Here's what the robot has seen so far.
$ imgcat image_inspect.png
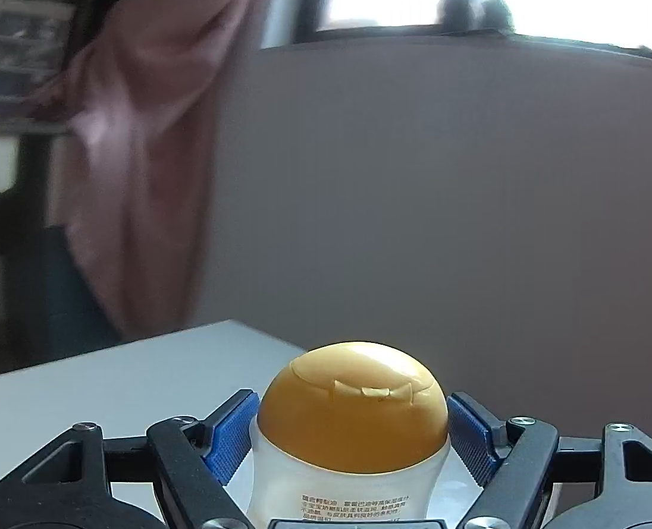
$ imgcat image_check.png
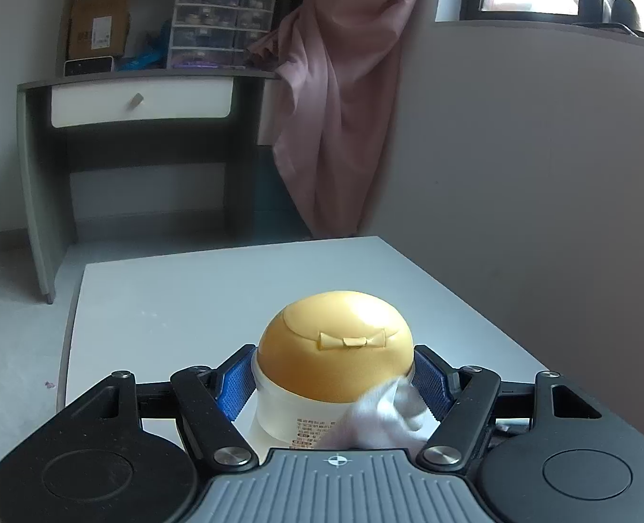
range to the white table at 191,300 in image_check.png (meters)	0.435
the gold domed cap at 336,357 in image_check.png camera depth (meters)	0.120
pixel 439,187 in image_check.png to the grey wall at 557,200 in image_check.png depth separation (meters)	0.407
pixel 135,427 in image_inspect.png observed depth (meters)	0.335
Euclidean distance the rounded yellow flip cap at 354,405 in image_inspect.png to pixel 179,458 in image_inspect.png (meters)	0.050
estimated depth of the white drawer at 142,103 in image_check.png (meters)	1.110
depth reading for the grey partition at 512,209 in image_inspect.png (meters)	0.843
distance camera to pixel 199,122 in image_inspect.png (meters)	1.383
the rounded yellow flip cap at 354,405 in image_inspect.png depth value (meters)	0.112
